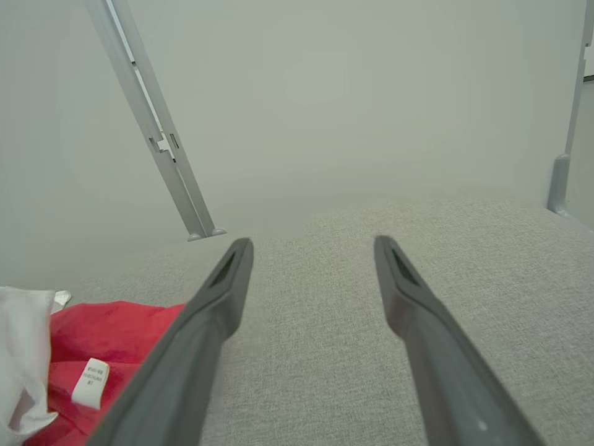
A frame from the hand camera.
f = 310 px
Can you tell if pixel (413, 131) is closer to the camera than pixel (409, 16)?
Nope

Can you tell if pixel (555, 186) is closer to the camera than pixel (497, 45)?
Nope

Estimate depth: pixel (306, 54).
Approximately 656 mm

